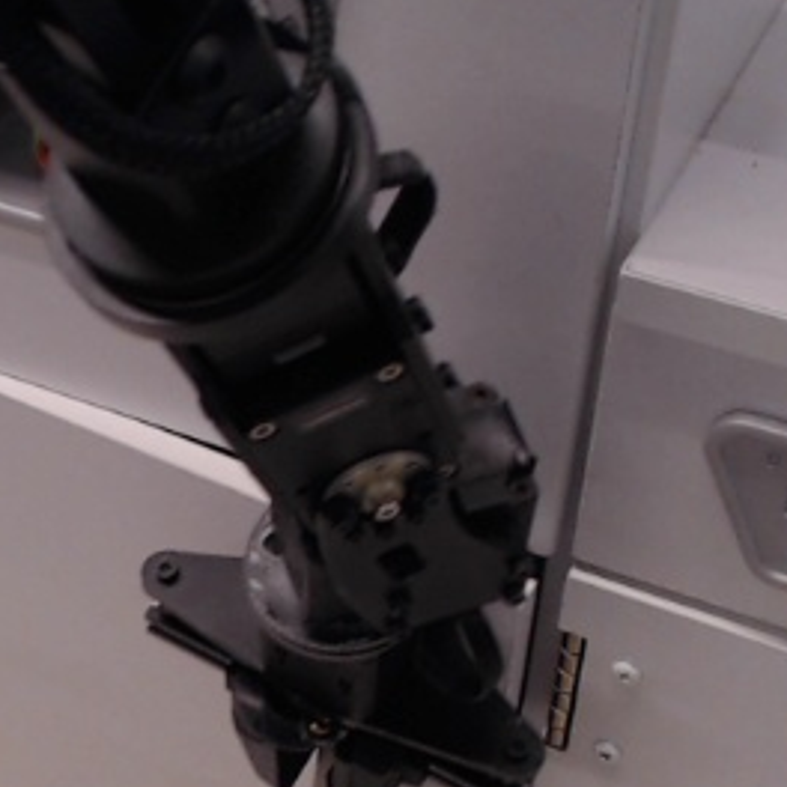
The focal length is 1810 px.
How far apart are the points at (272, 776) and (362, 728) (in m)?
0.048
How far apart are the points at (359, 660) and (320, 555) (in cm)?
3.9
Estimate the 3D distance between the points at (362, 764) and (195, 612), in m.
0.052
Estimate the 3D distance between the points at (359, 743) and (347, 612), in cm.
6.7
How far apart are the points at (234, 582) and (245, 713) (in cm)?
3.2
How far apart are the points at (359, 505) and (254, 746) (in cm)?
15.2
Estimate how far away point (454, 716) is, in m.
0.408
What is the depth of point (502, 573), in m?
0.349
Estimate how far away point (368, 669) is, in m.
0.385
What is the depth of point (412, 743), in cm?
40.8
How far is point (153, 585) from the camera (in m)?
0.427
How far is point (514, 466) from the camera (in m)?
0.346
